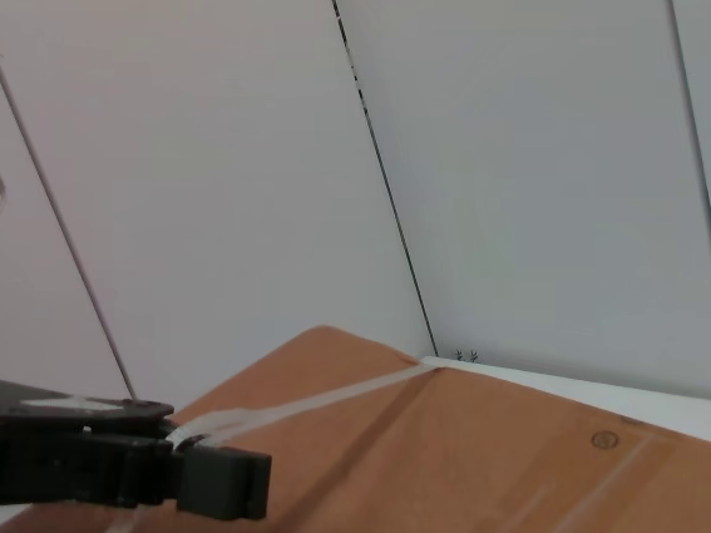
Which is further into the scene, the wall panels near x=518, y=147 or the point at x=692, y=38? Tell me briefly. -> I'd go with the wall panels near x=518, y=147.
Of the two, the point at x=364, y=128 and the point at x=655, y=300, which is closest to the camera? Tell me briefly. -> Closer: the point at x=655, y=300
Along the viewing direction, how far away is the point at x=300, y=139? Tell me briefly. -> Around 89.6 cm.
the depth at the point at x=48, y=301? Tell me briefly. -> Somewhere near 73.5 cm.
